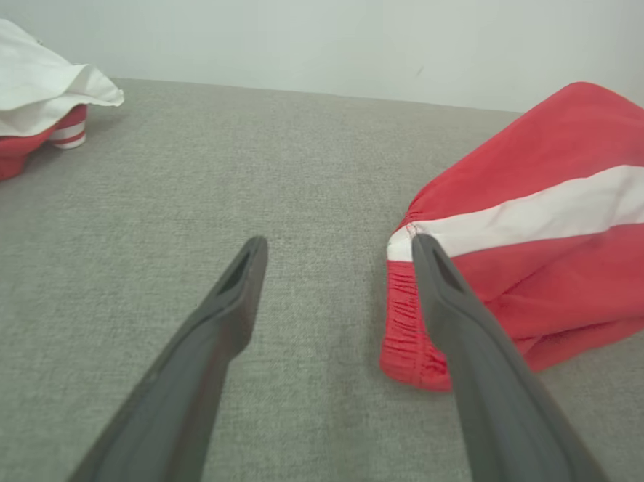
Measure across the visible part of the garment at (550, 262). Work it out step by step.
Actual size ≈ 12.8 cm
Opposite edges: (492, 137), (590, 348)
Apparent size = √((590 - 492)² + (348 - 137)²) = 233 px
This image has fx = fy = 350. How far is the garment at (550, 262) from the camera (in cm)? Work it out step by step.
Distance from the camera = focal length · actual size / apparent size = 350 · 12.8 / 233 = 19.2 cm
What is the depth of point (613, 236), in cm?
19.9
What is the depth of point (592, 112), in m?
0.229
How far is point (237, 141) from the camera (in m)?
0.284
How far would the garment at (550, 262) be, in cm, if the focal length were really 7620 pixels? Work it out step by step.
Distance from the camera = focal length · actual size / apparent size = 7620 · 12.8 / 233 = 418.6 cm
